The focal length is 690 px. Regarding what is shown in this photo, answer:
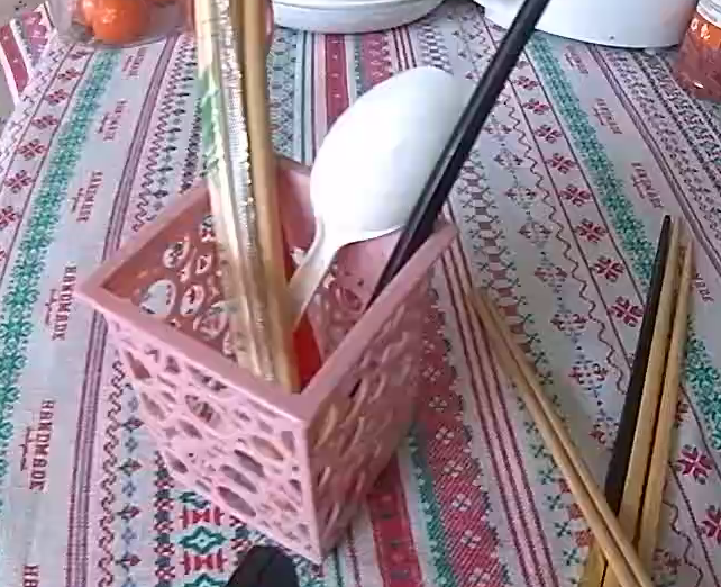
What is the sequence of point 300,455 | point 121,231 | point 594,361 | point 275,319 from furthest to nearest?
point 121,231 → point 594,361 → point 275,319 → point 300,455

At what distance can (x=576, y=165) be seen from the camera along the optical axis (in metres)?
0.38

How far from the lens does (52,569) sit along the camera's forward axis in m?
0.22

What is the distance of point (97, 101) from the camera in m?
0.41

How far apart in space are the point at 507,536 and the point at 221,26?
0.19 metres

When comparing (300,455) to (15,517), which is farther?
(15,517)

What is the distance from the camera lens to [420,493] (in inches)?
9.53

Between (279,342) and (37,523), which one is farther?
(37,523)

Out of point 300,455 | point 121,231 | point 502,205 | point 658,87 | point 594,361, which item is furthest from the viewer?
point 658,87

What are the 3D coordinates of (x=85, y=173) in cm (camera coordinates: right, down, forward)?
(-15.3, -6.7, 35.7)

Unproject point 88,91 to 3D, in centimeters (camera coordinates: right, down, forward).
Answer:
(-18.1, -13.1, 41.3)

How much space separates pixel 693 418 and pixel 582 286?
3.35 inches

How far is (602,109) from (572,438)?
25.5cm

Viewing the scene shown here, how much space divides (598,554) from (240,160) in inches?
6.90

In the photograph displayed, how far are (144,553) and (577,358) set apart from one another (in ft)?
0.63

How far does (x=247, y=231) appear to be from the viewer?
198 mm

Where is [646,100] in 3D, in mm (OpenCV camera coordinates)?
(191, -139, 438)

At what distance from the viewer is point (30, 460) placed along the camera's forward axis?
24.5 cm

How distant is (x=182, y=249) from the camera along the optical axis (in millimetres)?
202

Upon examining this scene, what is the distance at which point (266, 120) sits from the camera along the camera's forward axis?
0.648 ft

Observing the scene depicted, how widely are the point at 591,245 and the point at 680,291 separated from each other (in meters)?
0.05

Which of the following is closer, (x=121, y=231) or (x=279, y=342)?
(x=279, y=342)

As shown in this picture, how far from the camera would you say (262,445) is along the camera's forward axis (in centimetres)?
17.9
